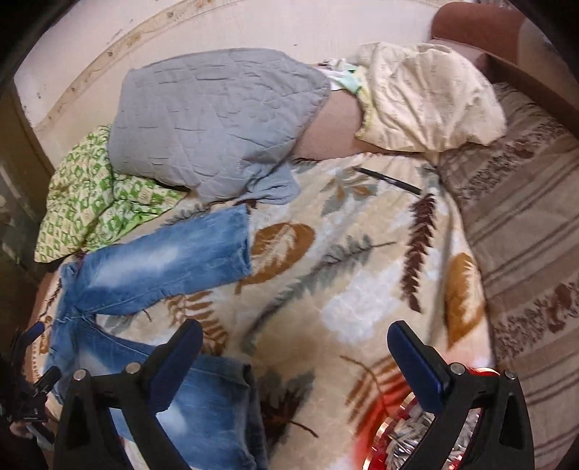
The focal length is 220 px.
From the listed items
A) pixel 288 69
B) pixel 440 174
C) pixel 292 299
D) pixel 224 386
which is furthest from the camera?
pixel 440 174

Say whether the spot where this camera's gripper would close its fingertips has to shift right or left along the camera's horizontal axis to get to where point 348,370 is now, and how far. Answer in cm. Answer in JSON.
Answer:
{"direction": "right", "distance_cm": 6.6}

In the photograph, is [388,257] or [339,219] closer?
[388,257]

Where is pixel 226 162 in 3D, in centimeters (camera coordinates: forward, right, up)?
(37.1, -12.3, 16.8)

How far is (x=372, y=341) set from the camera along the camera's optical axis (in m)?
0.25

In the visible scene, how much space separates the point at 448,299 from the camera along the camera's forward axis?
0.777ft

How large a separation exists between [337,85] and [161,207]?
1.692 feet

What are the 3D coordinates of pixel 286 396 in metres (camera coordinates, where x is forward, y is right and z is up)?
(0.231, -0.009, -0.172)

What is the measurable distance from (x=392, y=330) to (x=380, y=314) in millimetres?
189

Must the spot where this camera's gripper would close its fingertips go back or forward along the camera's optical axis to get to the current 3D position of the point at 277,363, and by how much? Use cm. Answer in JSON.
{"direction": "forward", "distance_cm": 12.8}

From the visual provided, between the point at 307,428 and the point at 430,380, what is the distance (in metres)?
0.21

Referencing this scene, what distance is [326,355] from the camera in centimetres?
25.5

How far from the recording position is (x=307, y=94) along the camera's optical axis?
1.247 feet

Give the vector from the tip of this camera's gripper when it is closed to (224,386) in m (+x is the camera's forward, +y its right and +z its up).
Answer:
(0.069, -0.074, -0.104)

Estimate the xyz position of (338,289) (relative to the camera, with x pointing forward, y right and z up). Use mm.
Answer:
(302, 63, -48)

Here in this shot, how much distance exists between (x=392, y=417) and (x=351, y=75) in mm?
650

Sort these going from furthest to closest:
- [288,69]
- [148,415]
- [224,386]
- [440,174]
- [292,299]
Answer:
[440,174] > [288,69] > [292,299] > [224,386] > [148,415]

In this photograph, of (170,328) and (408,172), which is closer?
(170,328)

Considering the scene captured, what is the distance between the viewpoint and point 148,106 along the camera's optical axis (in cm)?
36.4

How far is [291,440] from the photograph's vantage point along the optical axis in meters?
0.20

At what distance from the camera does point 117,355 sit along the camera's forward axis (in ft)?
0.78

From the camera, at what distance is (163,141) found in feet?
1.22

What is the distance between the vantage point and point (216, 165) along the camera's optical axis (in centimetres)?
37.2

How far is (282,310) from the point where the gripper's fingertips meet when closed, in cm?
17.1

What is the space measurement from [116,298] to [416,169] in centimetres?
67.9

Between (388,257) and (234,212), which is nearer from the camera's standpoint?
(388,257)

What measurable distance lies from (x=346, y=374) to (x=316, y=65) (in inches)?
23.53
